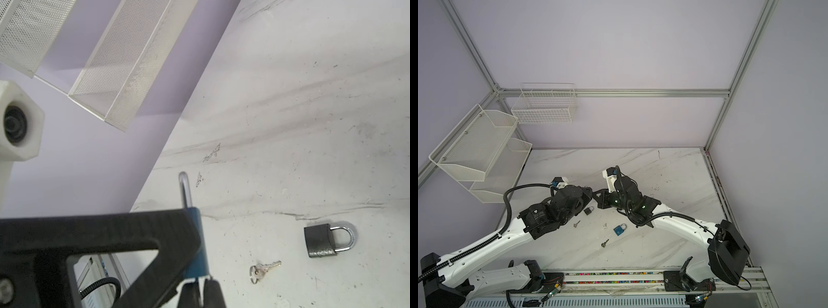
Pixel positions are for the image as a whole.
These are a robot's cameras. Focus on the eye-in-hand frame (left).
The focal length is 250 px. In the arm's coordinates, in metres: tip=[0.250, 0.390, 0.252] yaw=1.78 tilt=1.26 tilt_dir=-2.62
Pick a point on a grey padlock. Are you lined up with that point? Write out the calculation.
Grey padlock: pixel (325, 240)
Going straight down, the gripper lands at: (196, 294)
Offset right in the image ≈ -0.011 m, ignoring height (the point only appears right of the landing spot because of the viewpoint)
Offset up in the image ≈ 0.077 m
Image right, in the arm's axes = (cos(yaw), sin(yaw)) = (cos(1.78), sin(1.78)) = (-0.208, 0.978)
Image up, in the arm's axes = (-sin(yaw), cos(yaw)) = (-0.978, -0.208)
Move = offset right · image right + offset up · image up = -0.011 · (-0.208, 0.978) + 0.077 · (-0.978, -0.208) = (-0.073, -0.027) m
Target = tip + move = (0.250, 0.390) + (-0.073, -0.027) = (0.177, 0.363) m
Distance to move = √((-0.073)² + (-0.027)²) = 0.078 m
Lined up (within 0.02 m)? 0.078 ≥ 0.02, so no
